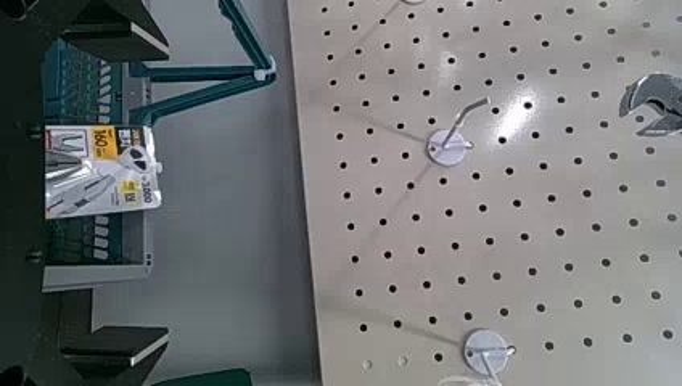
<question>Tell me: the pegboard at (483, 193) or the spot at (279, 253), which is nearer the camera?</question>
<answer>the pegboard at (483, 193)</answer>
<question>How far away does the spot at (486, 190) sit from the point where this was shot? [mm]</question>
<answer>302 millimeters</answer>
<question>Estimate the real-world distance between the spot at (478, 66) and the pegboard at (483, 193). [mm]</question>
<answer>123 millimeters</answer>
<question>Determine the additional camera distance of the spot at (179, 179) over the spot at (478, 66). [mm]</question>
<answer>61 millimeters</answer>
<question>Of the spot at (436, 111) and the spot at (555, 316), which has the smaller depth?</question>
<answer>the spot at (555, 316)</answer>
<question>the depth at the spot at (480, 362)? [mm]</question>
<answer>273 millimeters</answer>
